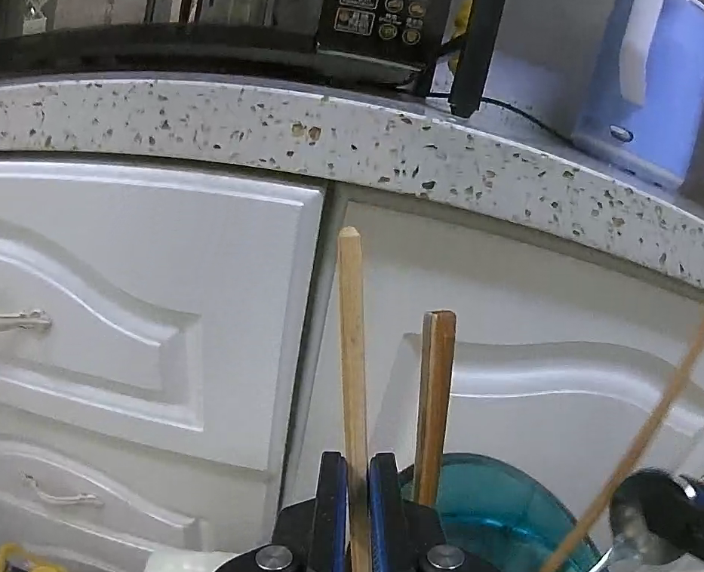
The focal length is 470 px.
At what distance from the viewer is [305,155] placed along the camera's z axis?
0.22 meters

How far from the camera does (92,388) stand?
0.964 feet

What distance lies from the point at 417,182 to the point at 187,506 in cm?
32.9

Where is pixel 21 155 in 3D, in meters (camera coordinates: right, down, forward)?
(-0.197, -0.088, 0.222)

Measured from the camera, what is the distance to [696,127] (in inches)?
16.48

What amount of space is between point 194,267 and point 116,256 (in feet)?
0.16

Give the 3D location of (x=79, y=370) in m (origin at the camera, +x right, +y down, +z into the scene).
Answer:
(-0.193, 0.053, 0.284)

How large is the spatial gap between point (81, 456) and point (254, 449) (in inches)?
6.87

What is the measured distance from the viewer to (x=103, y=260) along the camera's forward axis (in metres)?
0.25

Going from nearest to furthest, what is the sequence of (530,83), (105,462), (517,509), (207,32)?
(517,509) → (207,32) → (105,462) → (530,83)

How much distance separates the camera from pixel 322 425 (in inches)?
12.64

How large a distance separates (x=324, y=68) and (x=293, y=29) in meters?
0.05

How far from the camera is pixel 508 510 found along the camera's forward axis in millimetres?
174

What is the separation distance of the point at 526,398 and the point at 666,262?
0.14 metres

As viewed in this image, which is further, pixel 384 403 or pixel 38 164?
pixel 384 403

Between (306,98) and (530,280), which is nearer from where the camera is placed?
(306,98)

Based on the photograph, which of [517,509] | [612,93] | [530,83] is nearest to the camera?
[517,509]

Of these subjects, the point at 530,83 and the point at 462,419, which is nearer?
the point at 462,419

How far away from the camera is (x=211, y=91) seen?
0.21 meters

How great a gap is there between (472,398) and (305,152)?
0.640 feet

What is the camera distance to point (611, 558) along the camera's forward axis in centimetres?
13.9

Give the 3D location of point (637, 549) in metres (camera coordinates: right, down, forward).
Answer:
(0.108, 0.094, 0.128)

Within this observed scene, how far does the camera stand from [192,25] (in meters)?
0.29
